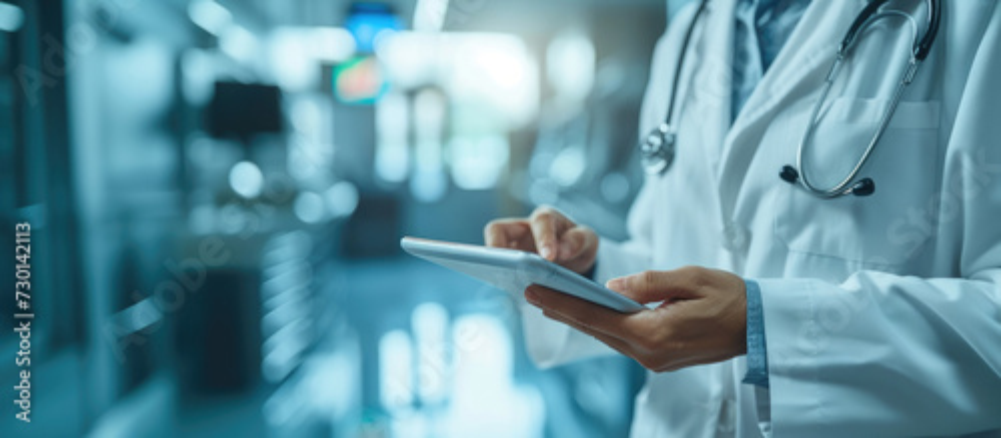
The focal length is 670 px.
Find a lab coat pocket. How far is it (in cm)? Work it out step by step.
Pixel: (887, 173)
Edge pixels: (815, 255), (919, 103)
Span in pixels = √((919 - 815)² + (255 - 103)²) = 184 px
Real span ≈ 16.4 cm
Depth = focal length × real span / span in pixels = 670 × 16.4 / 184 = 59.7 cm
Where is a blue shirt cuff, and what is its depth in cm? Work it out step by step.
Pixel: (755, 339)
Edge pixels: (753, 281), (761, 387)
Span in pixels = √((761 - 753)² + (387 - 281)²) = 106 px
Real span ≈ 9.0 cm
Depth = focal length × real span / span in pixels = 670 × 9.0 / 106 = 56.9 cm
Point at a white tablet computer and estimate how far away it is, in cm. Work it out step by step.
Pixel: (515, 271)
Edge pixels: (401, 241), (643, 307)
Span in pixels = √((643 - 401)² + (307 - 241)²) = 251 px
Real span ≈ 19.9 cm
Depth = focal length × real span / span in pixels = 670 × 19.9 / 251 = 53.1 cm
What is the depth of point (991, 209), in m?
0.54
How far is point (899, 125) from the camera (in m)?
0.58
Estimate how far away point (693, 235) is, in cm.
76.7
